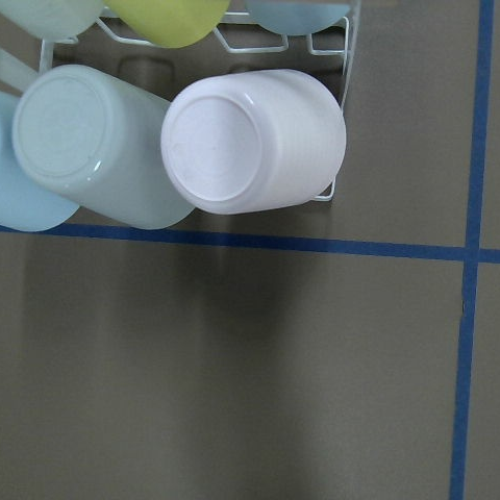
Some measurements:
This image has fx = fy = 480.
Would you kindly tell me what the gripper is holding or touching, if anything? No gripper can be seen in this photo, so I can't tell whether it is holding or touching anything.
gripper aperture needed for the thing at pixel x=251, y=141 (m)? That'd be about 0.059 meters.
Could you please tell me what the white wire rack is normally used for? Holding or drying cups
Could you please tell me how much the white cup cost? I'm sorry, but the photo doesn't show what the white cup cost.
